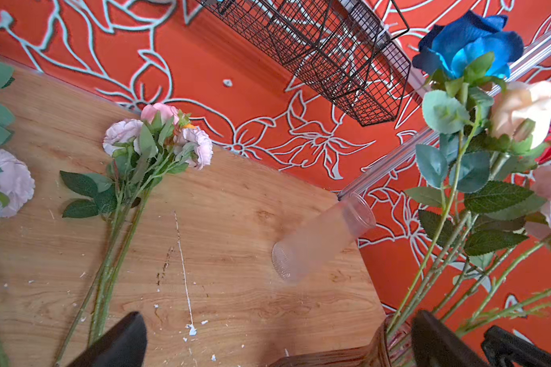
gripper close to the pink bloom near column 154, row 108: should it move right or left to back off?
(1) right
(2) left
(1)
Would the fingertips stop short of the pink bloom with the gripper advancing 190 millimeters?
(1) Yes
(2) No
(1)
